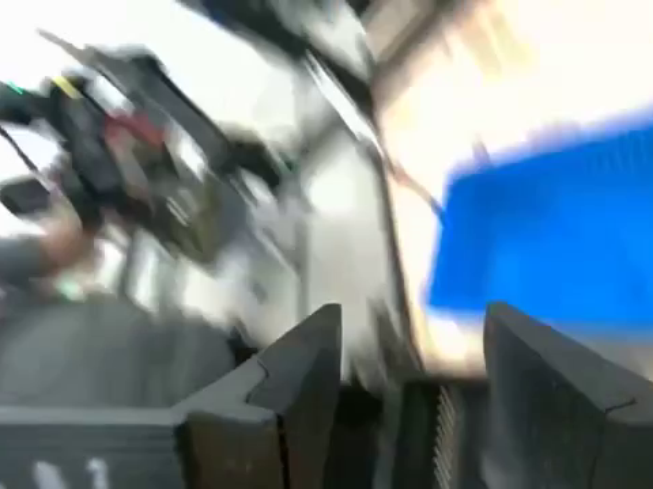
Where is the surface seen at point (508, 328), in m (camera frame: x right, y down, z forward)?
(0.037, 0.017, 0.086)

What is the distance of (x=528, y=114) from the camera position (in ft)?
1.29

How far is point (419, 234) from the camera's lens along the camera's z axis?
1.538 feet

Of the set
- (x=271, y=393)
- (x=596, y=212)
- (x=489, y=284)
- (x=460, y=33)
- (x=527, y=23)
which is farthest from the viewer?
(x=460, y=33)

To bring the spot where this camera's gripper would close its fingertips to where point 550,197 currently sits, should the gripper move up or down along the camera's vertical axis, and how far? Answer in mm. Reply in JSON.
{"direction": "up", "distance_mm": 52}

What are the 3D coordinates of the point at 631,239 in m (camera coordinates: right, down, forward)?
(0.178, -0.003, 0.240)

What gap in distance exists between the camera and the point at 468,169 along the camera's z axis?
0.31 metres

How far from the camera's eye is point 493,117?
429 millimetres

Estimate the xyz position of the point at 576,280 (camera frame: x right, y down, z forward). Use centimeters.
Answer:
(15.5, 2.2, 25.9)

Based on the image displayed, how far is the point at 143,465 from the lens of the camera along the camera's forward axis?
1.47 inches

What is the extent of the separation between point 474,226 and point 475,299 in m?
0.06

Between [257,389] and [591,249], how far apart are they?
10.32 inches

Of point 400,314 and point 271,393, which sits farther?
point 400,314

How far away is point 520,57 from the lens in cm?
42.4

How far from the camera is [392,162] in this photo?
55.2cm

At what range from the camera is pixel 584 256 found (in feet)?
0.86

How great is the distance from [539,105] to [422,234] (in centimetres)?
16.8

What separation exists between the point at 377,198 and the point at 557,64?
0.25m

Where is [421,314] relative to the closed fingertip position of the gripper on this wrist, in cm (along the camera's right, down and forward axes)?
(7.4, 5.1, 32.5)

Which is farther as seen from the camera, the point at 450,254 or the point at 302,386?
the point at 450,254

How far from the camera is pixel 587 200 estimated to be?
0.27m

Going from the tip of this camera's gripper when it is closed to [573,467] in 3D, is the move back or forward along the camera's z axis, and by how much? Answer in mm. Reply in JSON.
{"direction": "back", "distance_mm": 44}

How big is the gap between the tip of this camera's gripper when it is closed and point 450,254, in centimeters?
20.7

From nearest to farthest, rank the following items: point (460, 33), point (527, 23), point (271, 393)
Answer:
point (271, 393) → point (527, 23) → point (460, 33)

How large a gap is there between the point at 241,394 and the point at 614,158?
0.27m

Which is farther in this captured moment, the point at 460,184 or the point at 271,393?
the point at 460,184
